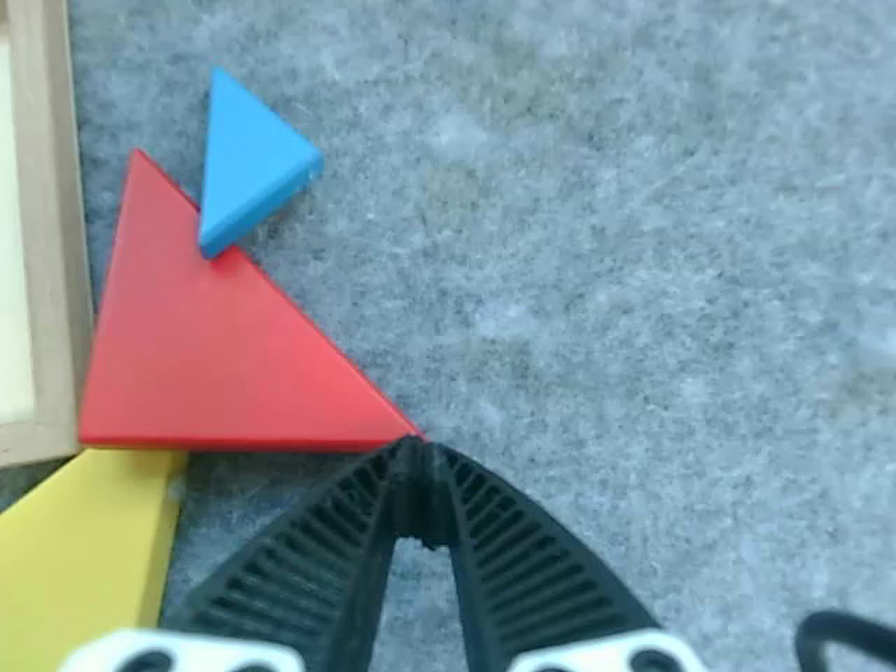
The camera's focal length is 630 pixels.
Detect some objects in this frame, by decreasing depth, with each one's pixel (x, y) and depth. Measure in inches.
1. wooden tray: [45, 294]; 5.5 in
2. blue triangle block: [255, 161]; 5.3 in
3. yellow block: [84, 555]; 5.0 in
4. red triangle block: [189, 349]; 5.0 in

